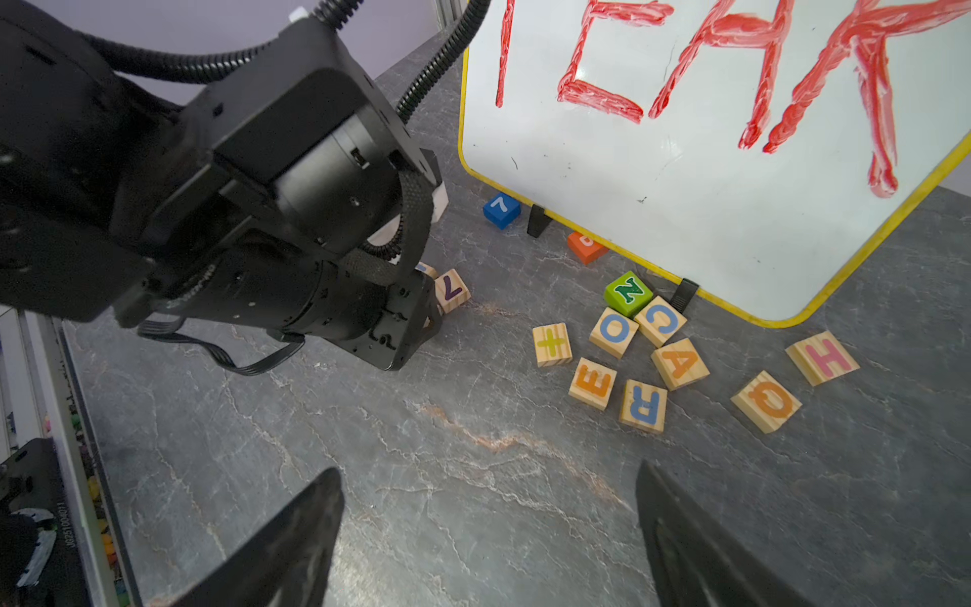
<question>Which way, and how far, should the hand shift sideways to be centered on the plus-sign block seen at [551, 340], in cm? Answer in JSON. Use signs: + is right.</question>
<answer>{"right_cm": 5.3}</answer>
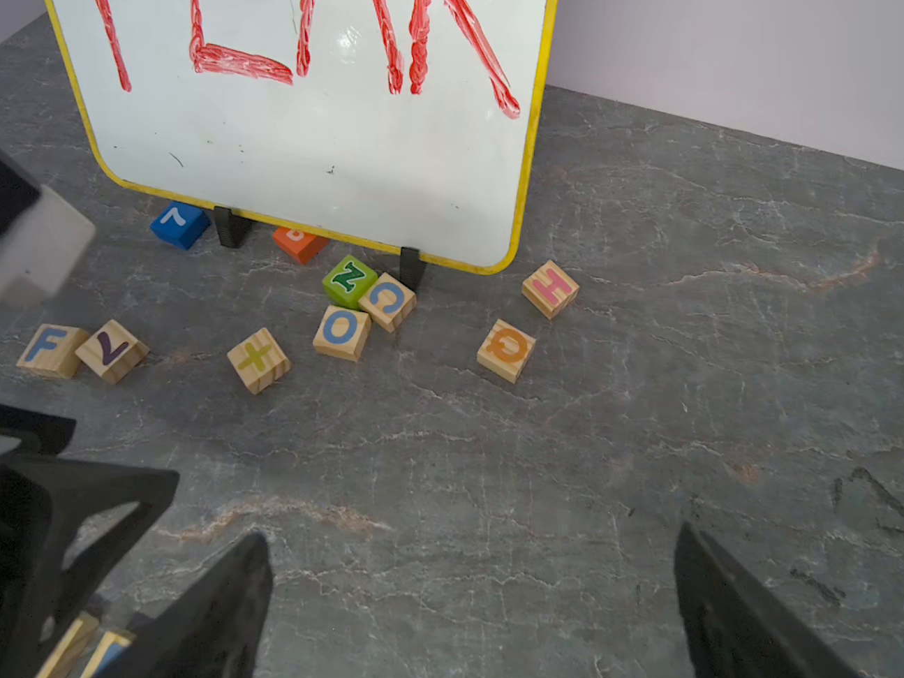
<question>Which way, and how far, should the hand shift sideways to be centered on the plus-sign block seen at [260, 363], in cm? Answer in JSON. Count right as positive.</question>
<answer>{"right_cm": -14.2}</answer>
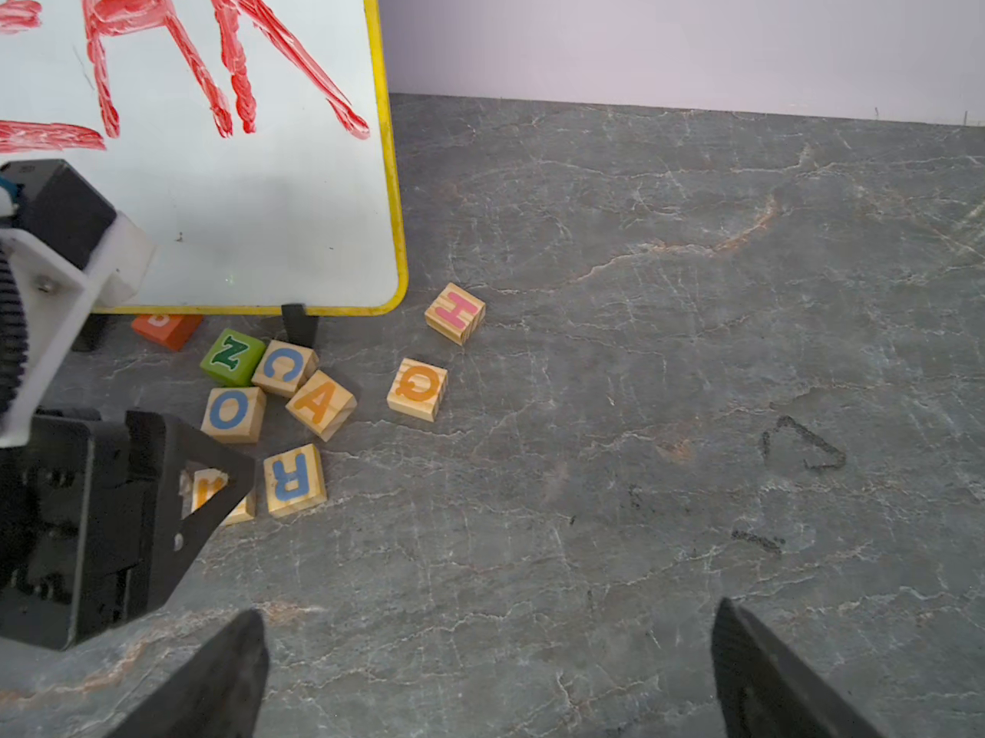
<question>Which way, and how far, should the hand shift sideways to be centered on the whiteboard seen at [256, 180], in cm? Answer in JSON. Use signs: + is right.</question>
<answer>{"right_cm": -13.5}</answer>
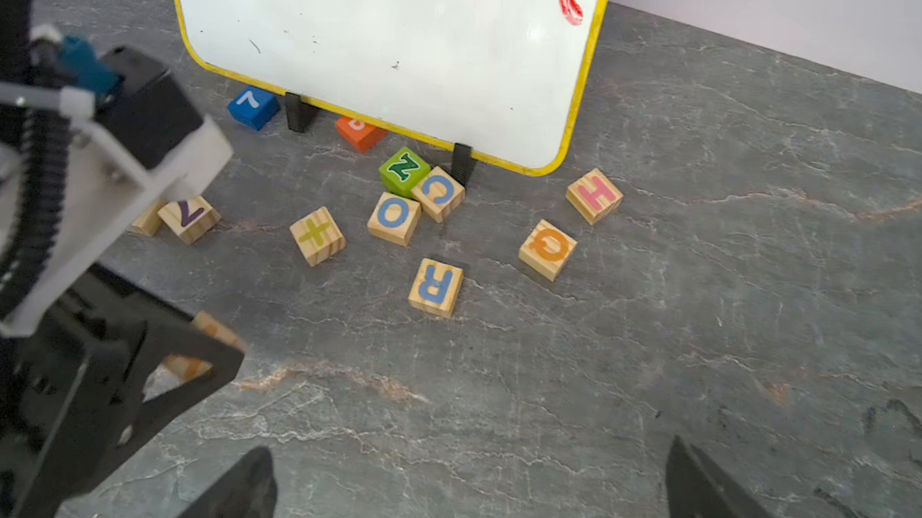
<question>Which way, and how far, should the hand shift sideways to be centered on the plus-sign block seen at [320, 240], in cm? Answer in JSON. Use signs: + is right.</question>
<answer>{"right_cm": -10.9}</answer>
